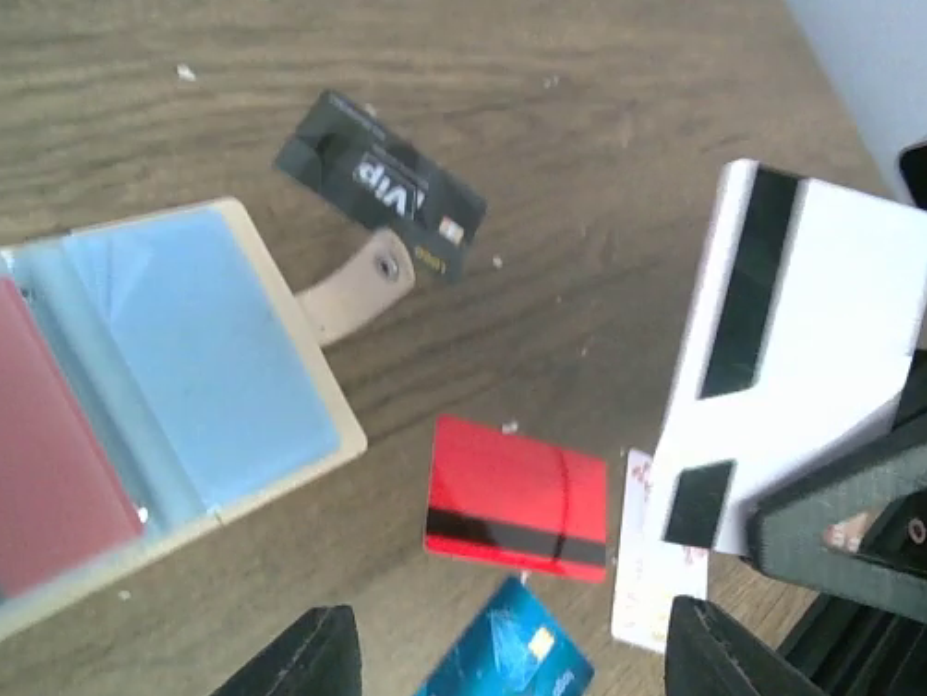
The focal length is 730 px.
A helper must lay a rope straight from the camera to one object. Which requires the longest rope, the white striped card at 817,329 or the red striped card at 519,497?
A: the white striped card B: the red striped card
B: the red striped card

Which way in the image would the white striped card at 817,329 need to slide to cover the black card at 383,183, left or right?
A: left B: right
A: left

A guess about which side of the black card at 383,183 the white striped card at 817,329 is on turned out correct. Which side was guessed, left or right?
A: left B: right
B: right

Does `assert z(the white striped card at 817,329) <= z(the red striped card at 519,497)` pass, with z the distance along the camera's optical axis?
A: yes B: no
A: yes

